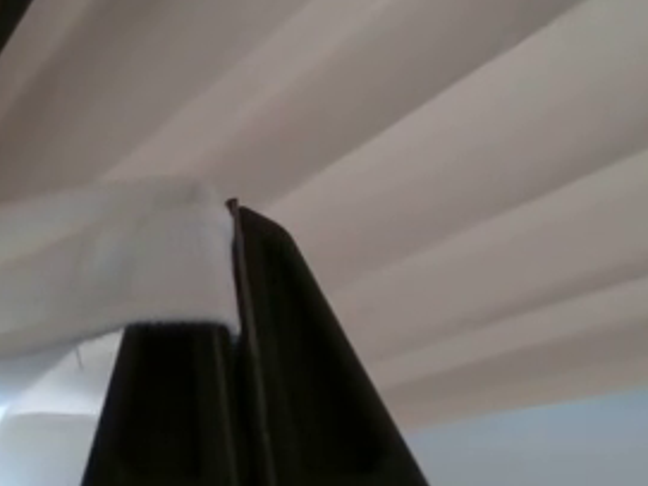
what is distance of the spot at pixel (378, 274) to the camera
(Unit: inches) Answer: around 40.2 inches
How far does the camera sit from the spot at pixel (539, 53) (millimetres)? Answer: around 661 millimetres
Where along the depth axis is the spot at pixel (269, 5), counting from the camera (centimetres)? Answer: around 64.4 centimetres
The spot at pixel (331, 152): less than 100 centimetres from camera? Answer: yep
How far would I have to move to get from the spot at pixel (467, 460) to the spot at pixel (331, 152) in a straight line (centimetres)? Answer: around 73.0 centimetres
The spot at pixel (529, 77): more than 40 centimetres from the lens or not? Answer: yep
